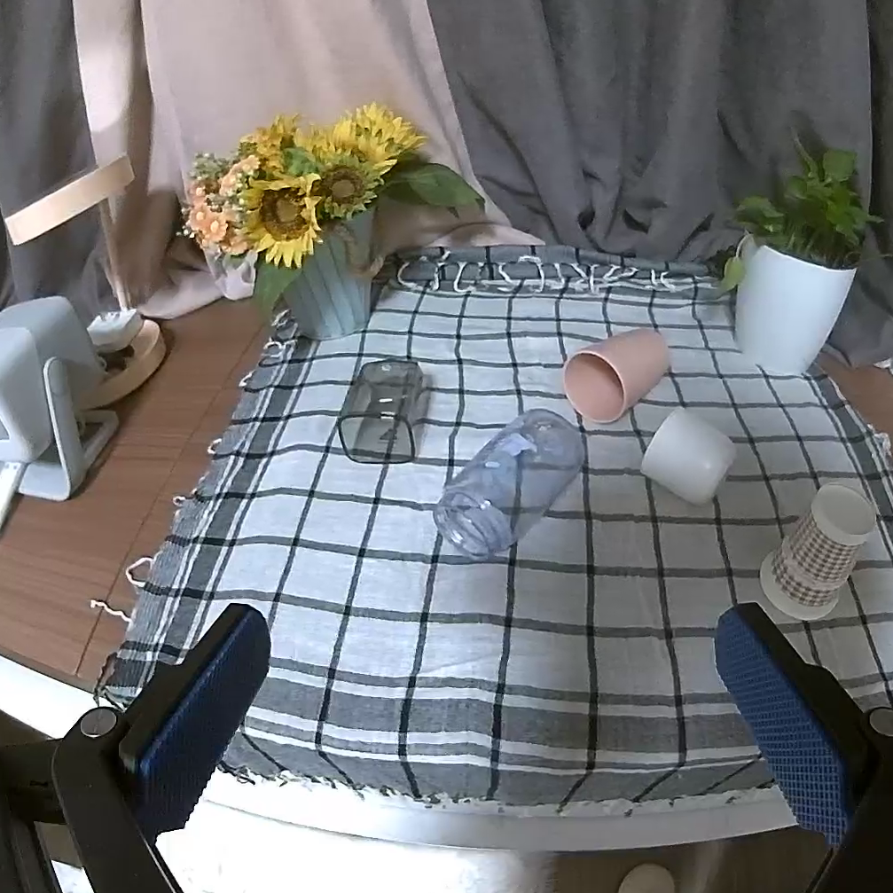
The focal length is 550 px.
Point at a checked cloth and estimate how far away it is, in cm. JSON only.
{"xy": [550, 673], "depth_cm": 34.5}
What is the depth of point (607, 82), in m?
0.526
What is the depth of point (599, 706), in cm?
32.6
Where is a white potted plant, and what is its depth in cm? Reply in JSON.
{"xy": [791, 269], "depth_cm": 48.6}
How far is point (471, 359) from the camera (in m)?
0.605
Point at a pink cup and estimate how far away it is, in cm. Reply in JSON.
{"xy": [619, 369], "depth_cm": 48.0}
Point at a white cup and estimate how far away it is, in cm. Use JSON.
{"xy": [687, 457], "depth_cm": 41.8}
